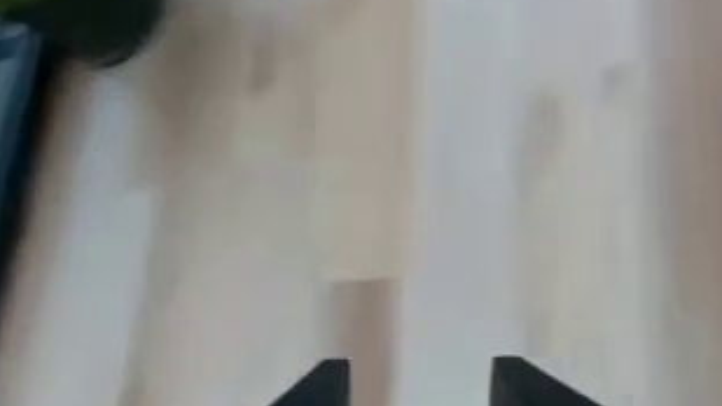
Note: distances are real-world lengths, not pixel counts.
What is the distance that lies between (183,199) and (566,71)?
0.601 ft

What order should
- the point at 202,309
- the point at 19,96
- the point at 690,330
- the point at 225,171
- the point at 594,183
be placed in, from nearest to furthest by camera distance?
1. the point at 690,330
2. the point at 594,183
3. the point at 202,309
4. the point at 225,171
5. the point at 19,96

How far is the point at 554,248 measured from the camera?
0.271 meters

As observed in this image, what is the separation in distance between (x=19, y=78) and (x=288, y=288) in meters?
0.227

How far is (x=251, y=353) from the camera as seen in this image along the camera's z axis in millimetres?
310

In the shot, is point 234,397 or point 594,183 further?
point 234,397

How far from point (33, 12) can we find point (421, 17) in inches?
7.35

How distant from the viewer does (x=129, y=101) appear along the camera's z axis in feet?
1.340

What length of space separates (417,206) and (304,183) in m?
0.057

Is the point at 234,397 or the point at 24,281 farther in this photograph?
the point at 24,281

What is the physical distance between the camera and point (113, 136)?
15.86 inches

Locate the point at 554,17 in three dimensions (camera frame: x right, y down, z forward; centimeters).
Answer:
(7.8, -7.4, 31.0)

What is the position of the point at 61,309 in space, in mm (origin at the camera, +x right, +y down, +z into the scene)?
(-148, 53, 369)

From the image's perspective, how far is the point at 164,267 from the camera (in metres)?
0.350

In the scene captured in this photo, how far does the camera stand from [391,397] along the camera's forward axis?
275 mm

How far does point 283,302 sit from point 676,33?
0.183m

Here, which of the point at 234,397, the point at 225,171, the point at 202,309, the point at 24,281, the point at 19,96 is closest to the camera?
the point at 234,397

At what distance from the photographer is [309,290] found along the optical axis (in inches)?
12.17

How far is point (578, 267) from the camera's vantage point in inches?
10.39

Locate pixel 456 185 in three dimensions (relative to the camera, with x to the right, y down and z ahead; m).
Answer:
(0.037, -0.006, 0.299)

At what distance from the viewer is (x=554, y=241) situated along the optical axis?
0.891 feet

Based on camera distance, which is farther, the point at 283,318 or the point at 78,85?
the point at 78,85

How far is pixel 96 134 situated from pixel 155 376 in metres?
0.149
